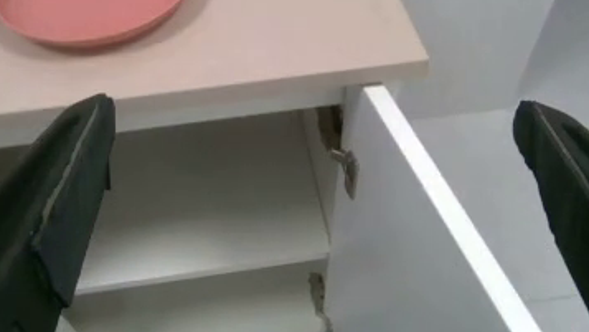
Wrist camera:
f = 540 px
[request] What depth does the camera see the open white cabinet near (198, 228) at (inches)?
[reply] 30.1 inches
[request] How far is the open white cabinet near (198, 228) from point (294, 286) (inches)?
[reply] 12.0 inches
[request] Which is closer: point (43, 78), point (165, 314)?
[reply] point (43, 78)
[request] Depth of point (294, 286) from the viewer (inches)?
[reply] 39.5 inches
[request] How far from the camera would you say point (396, 55) is (inches)?
[reply] 17.4 inches
[request] Could you estimate how far point (225, 99) is from the camera (inches)?
[reply] 16.8 inches
[request] Relative to the camera, is point (278, 75) farther off than point (301, 119)? (yes/no)
[reply] no
